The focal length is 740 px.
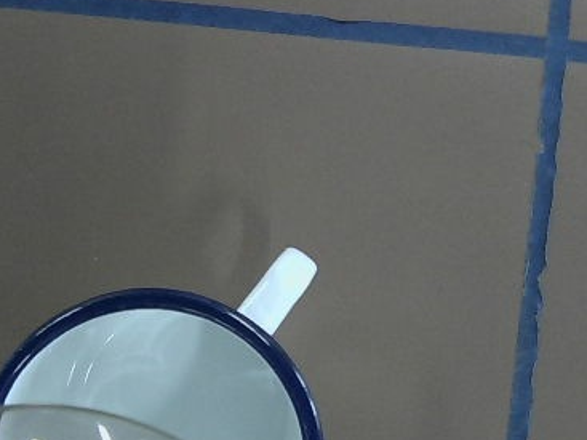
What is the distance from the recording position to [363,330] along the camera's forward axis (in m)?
0.329

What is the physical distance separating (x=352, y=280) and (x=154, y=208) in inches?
3.69

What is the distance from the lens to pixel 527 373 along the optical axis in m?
0.329

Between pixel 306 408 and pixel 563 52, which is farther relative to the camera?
pixel 563 52

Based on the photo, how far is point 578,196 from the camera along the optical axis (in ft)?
1.103

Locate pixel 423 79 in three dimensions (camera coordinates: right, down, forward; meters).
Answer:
(0.057, -0.062, 0.338)

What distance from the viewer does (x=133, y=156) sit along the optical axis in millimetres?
332

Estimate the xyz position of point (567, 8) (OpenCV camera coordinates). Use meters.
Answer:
(0.121, -0.094, 0.343)

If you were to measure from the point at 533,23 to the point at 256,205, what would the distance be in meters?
0.147

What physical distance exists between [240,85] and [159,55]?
3.9 cm

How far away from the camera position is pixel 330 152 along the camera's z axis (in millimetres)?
335

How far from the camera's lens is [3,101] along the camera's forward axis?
13.10 inches

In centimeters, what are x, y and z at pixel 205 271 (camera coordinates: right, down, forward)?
(-3.9, 2.3, 32.9)

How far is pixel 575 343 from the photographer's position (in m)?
0.331

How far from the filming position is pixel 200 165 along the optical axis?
333 millimetres

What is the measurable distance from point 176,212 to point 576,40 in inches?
7.61

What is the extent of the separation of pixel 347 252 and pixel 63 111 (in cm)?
14.1

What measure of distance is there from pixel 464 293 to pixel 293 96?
4.56 inches

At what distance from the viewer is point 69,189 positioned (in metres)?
0.330

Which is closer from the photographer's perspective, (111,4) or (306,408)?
(306,408)
